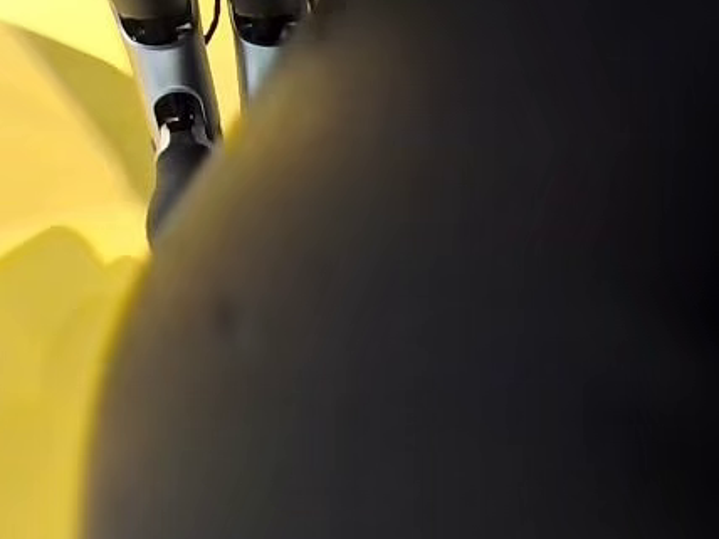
Operator: Which one is deeper in the image, the point at (x=254, y=350) or the point at (x=136, y=269)?
Robot: the point at (x=136, y=269)
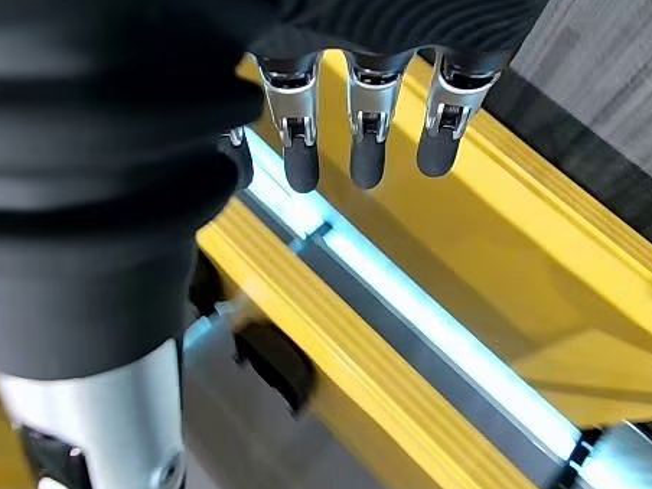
Operator: Which one is deeper in the image, the point at (x=228, y=198) or the point at (x=475, y=101)?
Robot: the point at (x=475, y=101)
